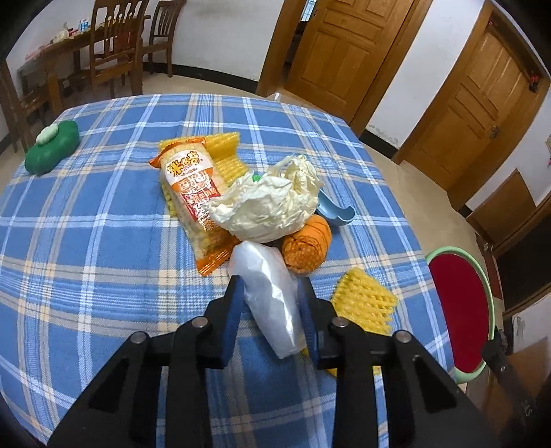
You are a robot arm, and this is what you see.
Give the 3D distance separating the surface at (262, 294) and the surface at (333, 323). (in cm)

4.6

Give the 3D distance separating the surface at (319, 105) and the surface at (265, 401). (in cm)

214.0

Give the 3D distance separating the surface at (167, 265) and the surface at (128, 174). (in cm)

10.6

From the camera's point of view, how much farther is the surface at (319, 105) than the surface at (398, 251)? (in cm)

155.8

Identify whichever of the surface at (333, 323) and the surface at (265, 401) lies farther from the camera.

surface at (265, 401)

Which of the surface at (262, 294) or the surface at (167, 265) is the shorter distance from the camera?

surface at (262, 294)

